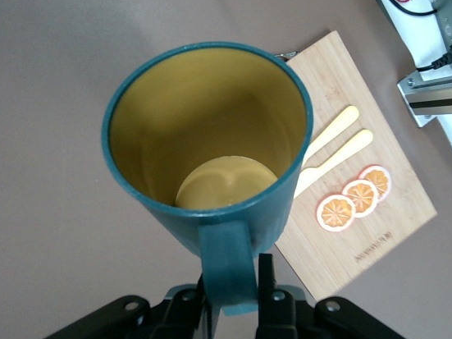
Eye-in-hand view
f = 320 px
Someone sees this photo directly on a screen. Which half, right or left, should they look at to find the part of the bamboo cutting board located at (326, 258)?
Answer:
right
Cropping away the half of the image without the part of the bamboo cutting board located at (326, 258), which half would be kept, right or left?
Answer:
right
